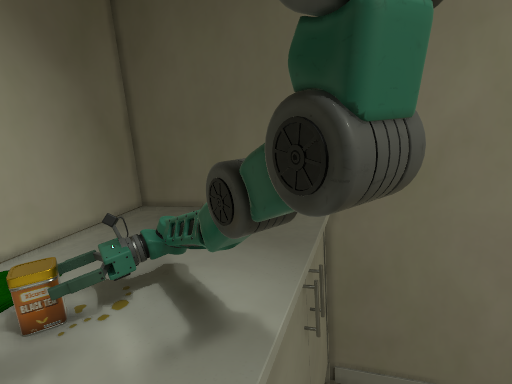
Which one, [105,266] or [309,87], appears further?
[105,266]

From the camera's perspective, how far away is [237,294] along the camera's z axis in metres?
0.666

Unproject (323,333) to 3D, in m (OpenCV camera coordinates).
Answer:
(0.269, 0.563, 1.253)

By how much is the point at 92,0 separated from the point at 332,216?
129.7 cm

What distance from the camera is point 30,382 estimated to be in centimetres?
46.7

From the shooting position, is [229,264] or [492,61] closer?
[229,264]

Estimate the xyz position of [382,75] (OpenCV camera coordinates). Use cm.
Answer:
(8.8, -8.1, 21.9)

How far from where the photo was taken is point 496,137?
1.015m

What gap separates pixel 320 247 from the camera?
1183 millimetres

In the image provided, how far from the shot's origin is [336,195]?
0.232 meters

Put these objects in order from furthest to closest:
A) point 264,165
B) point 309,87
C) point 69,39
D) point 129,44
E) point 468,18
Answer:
1. point 129,44
2. point 69,39
3. point 468,18
4. point 264,165
5. point 309,87

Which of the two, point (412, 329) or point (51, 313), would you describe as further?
point (412, 329)

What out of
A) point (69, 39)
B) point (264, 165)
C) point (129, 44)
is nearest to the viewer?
point (264, 165)

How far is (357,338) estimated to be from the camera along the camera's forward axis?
133.0 cm

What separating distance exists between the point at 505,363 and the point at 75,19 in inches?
80.97

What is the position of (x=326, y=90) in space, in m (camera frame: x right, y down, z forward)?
(0.052, -0.075, 0.231)

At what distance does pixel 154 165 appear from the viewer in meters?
1.470

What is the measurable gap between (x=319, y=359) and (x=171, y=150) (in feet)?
3.421

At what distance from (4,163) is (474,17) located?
1505 mm

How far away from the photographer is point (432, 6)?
0.762 feet

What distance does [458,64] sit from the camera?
1.005 m

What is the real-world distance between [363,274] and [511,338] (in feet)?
1.783

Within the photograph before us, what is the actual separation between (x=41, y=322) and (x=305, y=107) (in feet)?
2.091
